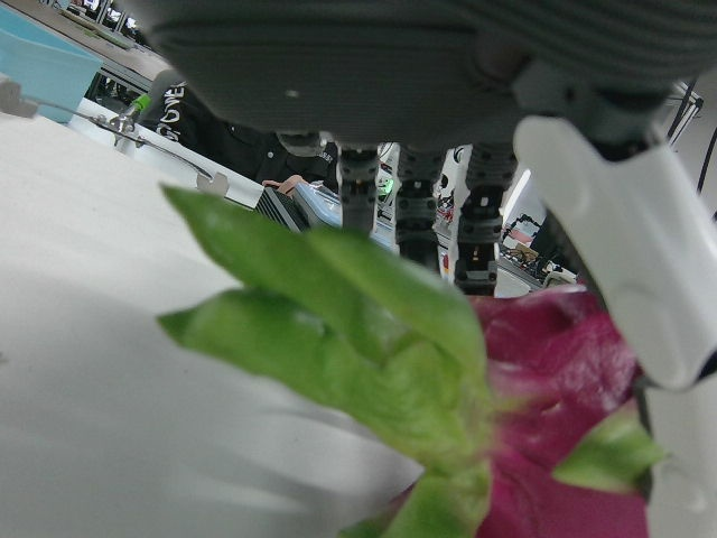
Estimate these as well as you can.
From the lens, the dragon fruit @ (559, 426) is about 111 millimetres away.
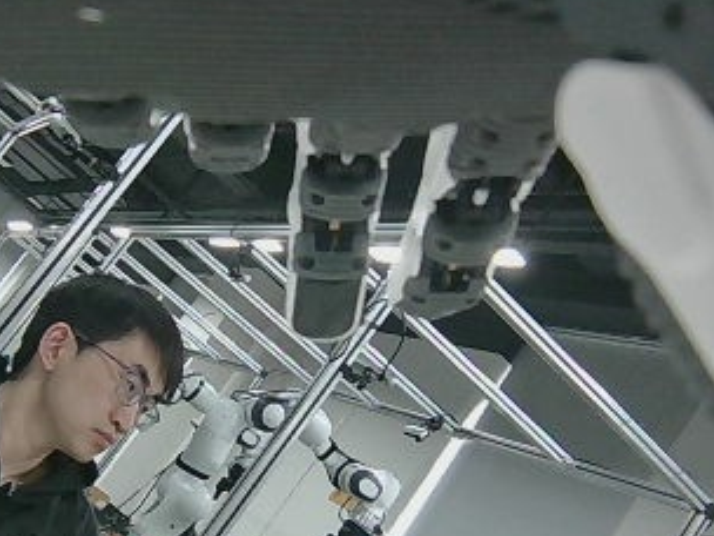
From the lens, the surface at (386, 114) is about 115 millimetres away.
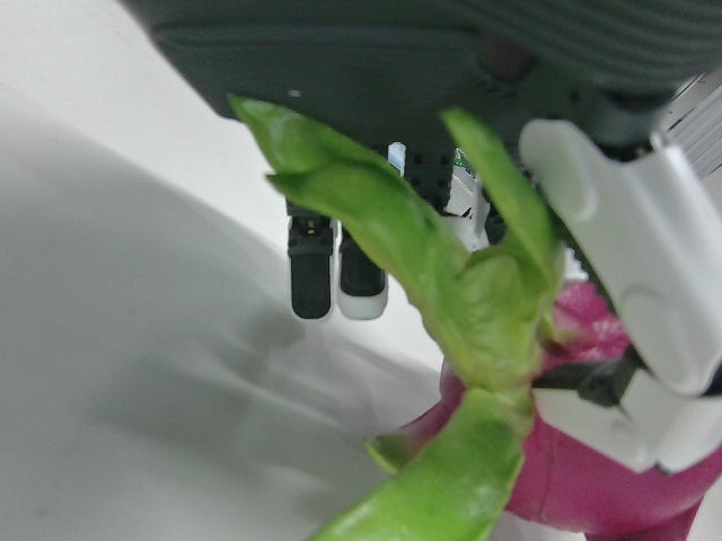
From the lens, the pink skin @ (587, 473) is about 170 millimetres away.
